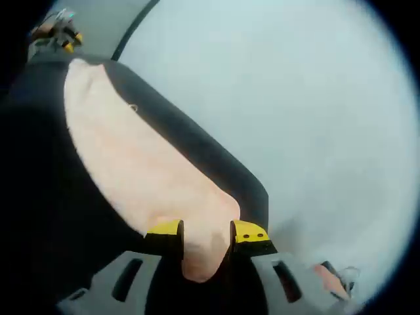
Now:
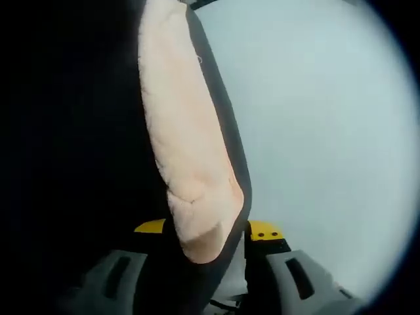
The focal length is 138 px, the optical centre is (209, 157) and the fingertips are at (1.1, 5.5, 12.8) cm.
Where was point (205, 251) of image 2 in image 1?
[201, 271]
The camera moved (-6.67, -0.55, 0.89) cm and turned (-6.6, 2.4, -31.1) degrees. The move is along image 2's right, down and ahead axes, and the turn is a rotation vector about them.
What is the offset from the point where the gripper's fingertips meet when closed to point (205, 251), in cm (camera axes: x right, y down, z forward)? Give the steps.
Same point in image 1: (201, 271)
Lens distortion: too large to triangulate
Depth ≈ 10.8 cm
Right of the camera ≈ -0.4 cm
Down from the camera ≈ 8.9 cm
From the fingertips = (right, down, depth) − fingertips = (-0.4, 8.9, 10.8) − (1.1, 5.5, 12.8) = (-1.5, 3.4, -2.0) cm
Between the fingers? no
